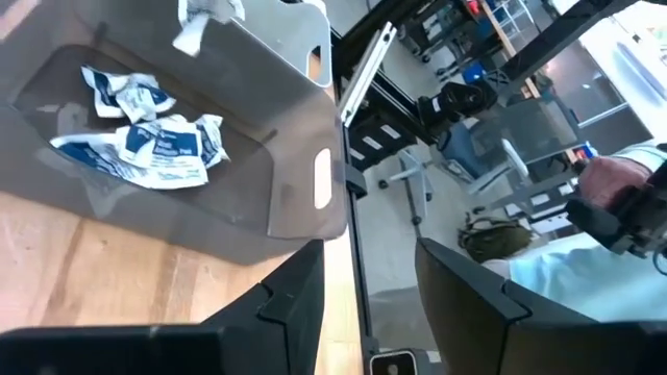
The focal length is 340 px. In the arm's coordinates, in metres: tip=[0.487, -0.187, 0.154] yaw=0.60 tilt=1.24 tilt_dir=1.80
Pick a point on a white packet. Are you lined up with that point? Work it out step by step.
White packet: pixel (89, 149)
Going straight down, the gripper lands at: (160, 347)
Gap right in the image ≈ -0.081 m
Gap up in the image ≈ 0.087 m
Image right, in the arm's axes = (cos(yaw), sin(yaw)) = (cos(0.60), sin(0.60)) = (0.825, 0.565)
Image up, in the arm's axes = (-sin(yaw), cos(yaw)) = (-0.565, 0.825)
Move = gap right × image right + gap up × image up = -0.081 × (0.825, 0.565) + 0.087 × (-0.565, 0.825) = (-0.116, 0.026) m
New position = tip + move = (0.487, -0.187) + (-0.116, 0.026) = (0.371, -0.161) m
Length of the move = √((-0.116)² + 0.026²) = 0.119 m
Lined up (within 0.02 m)? 0.119 ≥ 0.02, so no
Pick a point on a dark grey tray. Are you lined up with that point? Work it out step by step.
Dark grey tray: pixel (225, 206)
Going straight down, the gripper lands at: (160, 347)
Gap right in the image ≈ 0.013 m
Gap up in the image ≈ 0.105 m
Image right, in the arm's axes = (cos(yaw), sin(yaw)) = (cos(0.60), sin(0.60)) = (0.825, 0.565)
Image up, in the arm's axes = (-sin(yaw), cos(yaw)) = (-0.565, 0.825)
Move = gap right × image right + gap up × image up = 0.013 × (0.825, 0.565) + 0.105 × (-0.565, 0.825) = (-0.049, 0.094) m
New position = tip + move = (0.487, -0.187) + (-0.049, 0.094) = (0.438, -0.093) m
Length of the move = √((-0.049)² + 0.094²) = 0.106 m
Lined up (within 0.02 m)? 0.106 ≥ 0.02, so no
